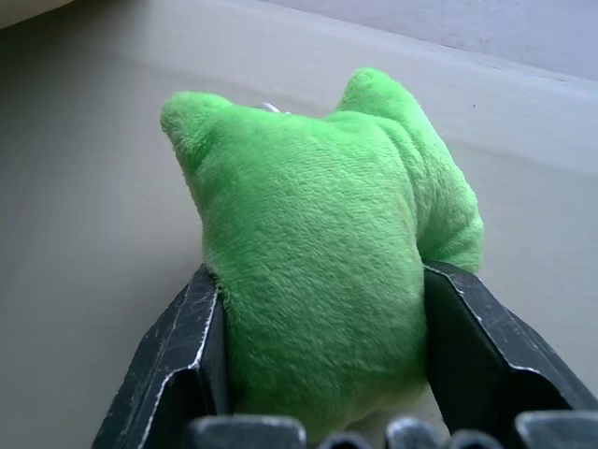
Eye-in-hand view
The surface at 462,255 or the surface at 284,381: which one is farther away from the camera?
the surface at 462,255
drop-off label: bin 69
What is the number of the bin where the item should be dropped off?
Bin 69.
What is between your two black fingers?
A green plush toy.
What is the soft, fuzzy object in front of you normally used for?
It is normally used for playing with or cuddling.
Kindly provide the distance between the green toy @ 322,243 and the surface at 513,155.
10.5 centimeters
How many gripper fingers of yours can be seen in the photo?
Two of my gripper fingers can be seen.
